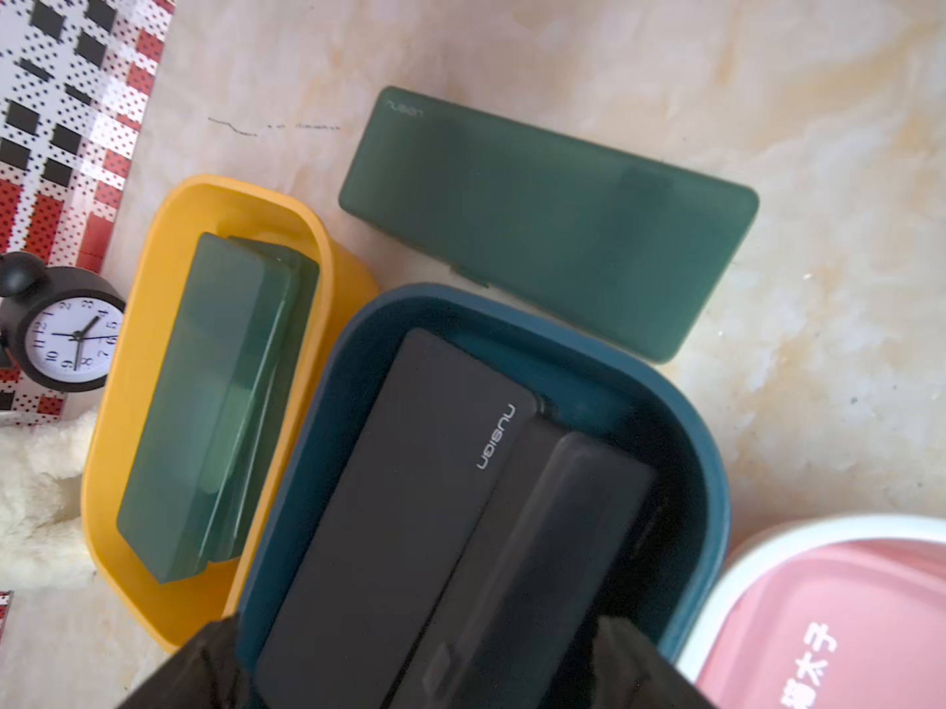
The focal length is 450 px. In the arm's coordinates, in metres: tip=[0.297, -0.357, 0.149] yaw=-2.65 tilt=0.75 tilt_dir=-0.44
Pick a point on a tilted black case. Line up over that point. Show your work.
Tilted black case: pixel (525, 585)
Where the gripper would land: (513, 564)
Gap right in the picture ~ 0.004 m
Gap up in the picture ~ -0.008 m
Picture right, in the arm's axes = (cos(yaw), sin(yaw)) = (cos(-2.65), sin(-2.65)) = (-0.882, -0.472)
Picture up, in the arm's axes = (-sin(yaw), cos(yaw)) = (0.472, -0.882)
Move = gap right * picture right + gap up * picture up = 0.004 * (-0.882, -0.472) + (-0.008) * (0.472, -0.882) = (-0.007, 0.005) m
New position = tip + move = (0.297, -0.357) + (-0.007, 0.005) = (0.290, -0.352) m
Distance to move = sqrt((-0.007)**2 + 0.005**2) = 0.009 m
Lined up to begin with (within 0.02 m)? 0.009 < 0.02, so yes
